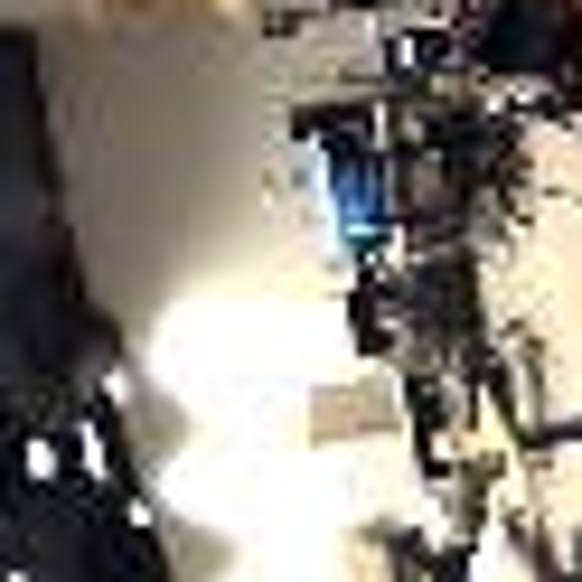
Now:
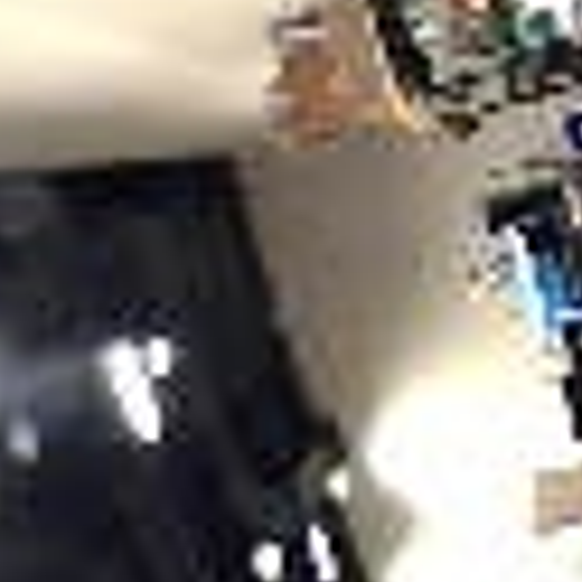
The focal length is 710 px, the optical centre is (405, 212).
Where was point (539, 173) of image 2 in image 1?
[352, 87]
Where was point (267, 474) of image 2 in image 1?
[42, 367]
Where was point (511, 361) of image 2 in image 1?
[297, 271]
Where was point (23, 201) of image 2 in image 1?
out of view
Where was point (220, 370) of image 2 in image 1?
out of view
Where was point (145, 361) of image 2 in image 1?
out of view
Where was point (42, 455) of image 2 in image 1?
out of view
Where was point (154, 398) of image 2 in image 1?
out of view
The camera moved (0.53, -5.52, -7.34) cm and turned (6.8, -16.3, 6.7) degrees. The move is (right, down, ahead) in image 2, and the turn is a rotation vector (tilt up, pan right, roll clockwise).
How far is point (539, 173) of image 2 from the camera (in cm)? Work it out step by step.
Same point in image 1: (352, 87)
Lens distortion: small
Without the rotation = (352, 87) rotated by (-6.8, 16.3, -6.7) degrees = (546, 167)
Parallax in x = 546 - 539 = 7 px, too small to triangulate
Estimated depth: about 562.4 cm
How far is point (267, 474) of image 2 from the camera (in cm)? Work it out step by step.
Same point in image 1: (42, 367)
Lens distortion: too large to triangulate
Estimated depth: about 547.4 cm
